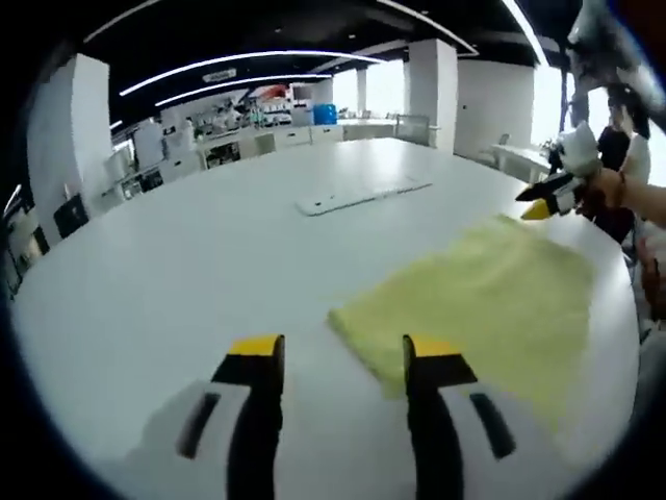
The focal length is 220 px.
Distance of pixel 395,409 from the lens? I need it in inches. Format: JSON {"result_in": 4.5}
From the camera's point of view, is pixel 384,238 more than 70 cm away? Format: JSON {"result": false}
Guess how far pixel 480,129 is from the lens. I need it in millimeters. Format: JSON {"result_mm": 3373}
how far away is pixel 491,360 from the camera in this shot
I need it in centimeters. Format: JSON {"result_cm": 12.8}
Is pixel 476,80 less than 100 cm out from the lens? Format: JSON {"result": false}
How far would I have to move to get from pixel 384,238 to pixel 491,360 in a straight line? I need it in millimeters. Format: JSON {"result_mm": 197}
